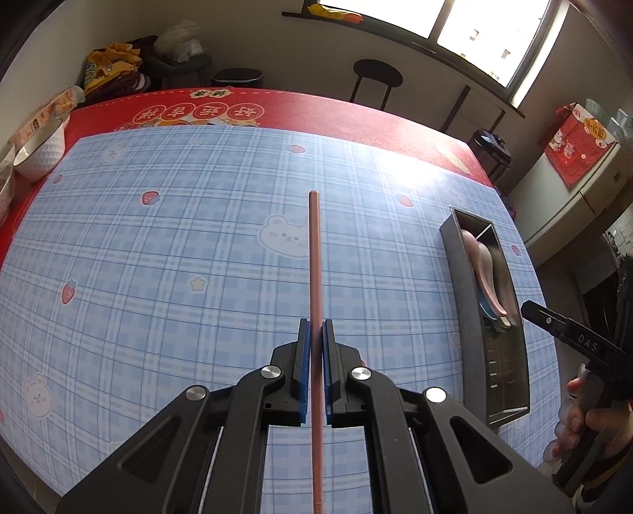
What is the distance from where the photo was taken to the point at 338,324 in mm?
223

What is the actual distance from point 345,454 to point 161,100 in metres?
0.704

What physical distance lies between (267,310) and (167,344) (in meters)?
0.099

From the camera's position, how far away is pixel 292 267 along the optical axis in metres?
0.245

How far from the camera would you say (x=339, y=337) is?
0.713 feet

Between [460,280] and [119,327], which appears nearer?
[119,327]

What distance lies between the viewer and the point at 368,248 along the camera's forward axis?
27.6 centimetres

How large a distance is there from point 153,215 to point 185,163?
10.1 centimetres

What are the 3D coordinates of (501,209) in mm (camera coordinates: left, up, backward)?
(-417, 120, -417)

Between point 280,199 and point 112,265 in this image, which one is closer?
point 112,265

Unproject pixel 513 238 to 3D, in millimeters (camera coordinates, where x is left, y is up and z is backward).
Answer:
(-409, 51, -375)

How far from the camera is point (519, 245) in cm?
36.7

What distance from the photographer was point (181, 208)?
0.252 m

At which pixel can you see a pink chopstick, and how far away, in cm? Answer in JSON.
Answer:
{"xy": [315, 277], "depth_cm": 13.6}

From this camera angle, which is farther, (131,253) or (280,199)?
(280,199)

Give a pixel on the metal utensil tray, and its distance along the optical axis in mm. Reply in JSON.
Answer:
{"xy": [469, 301], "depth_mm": 236}

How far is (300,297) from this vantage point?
9.04 inches

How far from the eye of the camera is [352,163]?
357 millimetres

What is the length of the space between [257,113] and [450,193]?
0.390 m

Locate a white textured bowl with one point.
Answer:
(40,152)

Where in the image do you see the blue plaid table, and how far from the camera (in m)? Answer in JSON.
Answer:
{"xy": [158, 257], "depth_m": 0.217}
